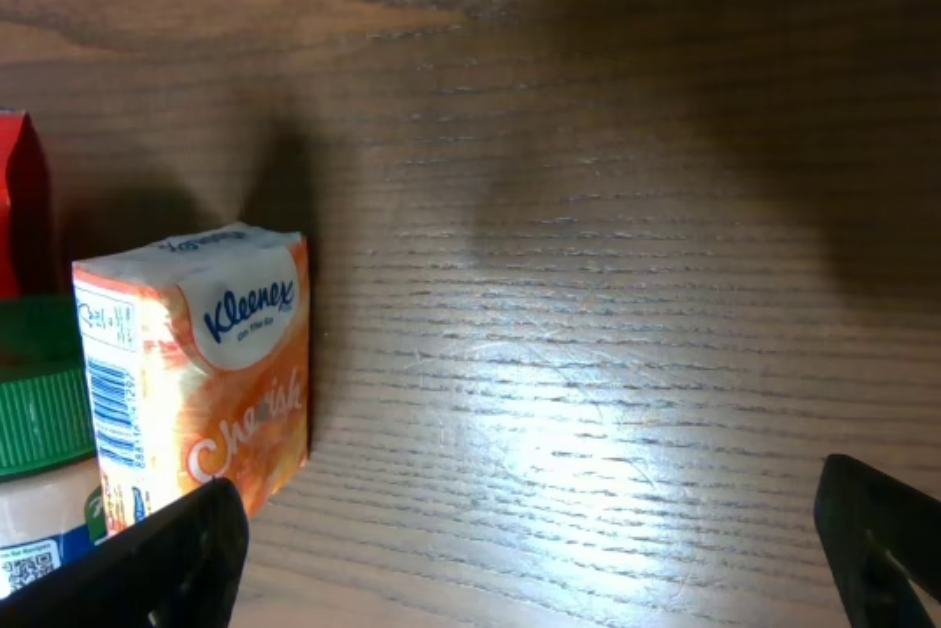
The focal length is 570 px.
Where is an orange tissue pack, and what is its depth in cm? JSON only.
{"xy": [191, 302], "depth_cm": 11.7}
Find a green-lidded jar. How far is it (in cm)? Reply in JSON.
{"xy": [32, 499], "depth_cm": 13.2}
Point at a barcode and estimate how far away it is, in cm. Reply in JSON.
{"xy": [113, 385], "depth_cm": 11.9}
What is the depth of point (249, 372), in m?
0.135
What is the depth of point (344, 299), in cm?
15.9
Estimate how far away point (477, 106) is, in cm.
13.4
